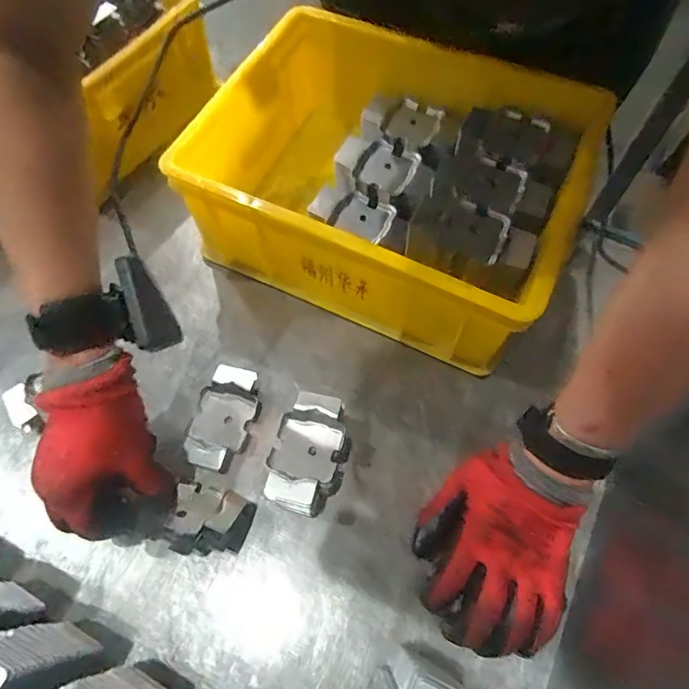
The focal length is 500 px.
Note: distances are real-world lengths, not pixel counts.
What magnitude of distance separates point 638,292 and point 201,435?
34.9 centimetres

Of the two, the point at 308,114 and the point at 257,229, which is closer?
the point at 257,229

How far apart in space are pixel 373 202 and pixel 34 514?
0.410 m

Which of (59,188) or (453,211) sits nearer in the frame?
(59,188)

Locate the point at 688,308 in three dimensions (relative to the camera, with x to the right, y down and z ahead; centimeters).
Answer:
(18.4, -1.9, 27.1)

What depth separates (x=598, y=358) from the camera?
1.063ft

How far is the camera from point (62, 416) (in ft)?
1.088

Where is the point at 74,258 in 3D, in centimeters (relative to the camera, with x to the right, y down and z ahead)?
(-17.9, -5.7, 33.1)

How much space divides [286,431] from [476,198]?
0.893 ft

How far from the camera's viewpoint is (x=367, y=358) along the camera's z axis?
490 millimetres

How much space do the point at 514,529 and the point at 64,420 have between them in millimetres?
325

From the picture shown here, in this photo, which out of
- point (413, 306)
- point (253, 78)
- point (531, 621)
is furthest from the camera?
point (253, 78)

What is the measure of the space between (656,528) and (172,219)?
1.758ft

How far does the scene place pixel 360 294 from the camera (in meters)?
0.455

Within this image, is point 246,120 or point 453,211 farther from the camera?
point 246,120

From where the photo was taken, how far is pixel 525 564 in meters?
0.367

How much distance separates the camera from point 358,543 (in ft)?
1.373

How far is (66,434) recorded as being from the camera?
0.331 metres

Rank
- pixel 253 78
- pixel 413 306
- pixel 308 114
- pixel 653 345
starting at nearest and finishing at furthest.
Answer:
pixel 653 345 → pixel 413 306 → pixel 253 78 → pixel 308 114

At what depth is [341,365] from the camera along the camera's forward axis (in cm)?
48.3

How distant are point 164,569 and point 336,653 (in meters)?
0.149

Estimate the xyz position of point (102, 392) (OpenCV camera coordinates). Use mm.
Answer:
(-164, 33, 340)

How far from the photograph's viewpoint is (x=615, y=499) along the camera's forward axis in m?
0.397
